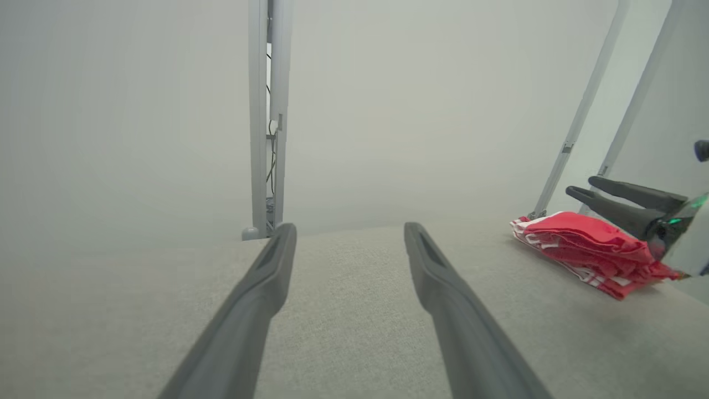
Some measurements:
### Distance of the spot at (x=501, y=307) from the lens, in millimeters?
286 millimetres

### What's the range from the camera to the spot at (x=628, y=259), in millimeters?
327 millimetres

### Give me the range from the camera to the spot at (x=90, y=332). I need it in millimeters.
201 millimetres

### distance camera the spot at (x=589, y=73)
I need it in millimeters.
824 millimetres

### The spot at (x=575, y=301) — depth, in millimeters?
316 millimetres

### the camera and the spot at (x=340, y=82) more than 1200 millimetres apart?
No

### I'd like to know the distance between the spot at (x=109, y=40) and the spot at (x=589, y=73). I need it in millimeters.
1222 millimetres

